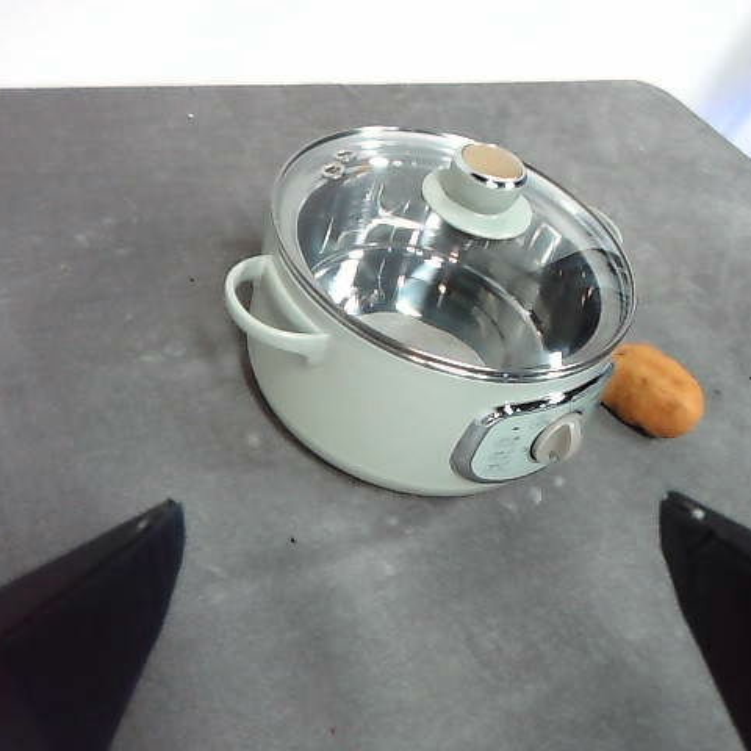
The true width of the pot near x=437, y=316 is 21.7cm.
The knob near x=559, y=441 appears at a camera distance of 42.3cm.
At full length, the lid near x=542, y=290 measures close to 23.6cm.
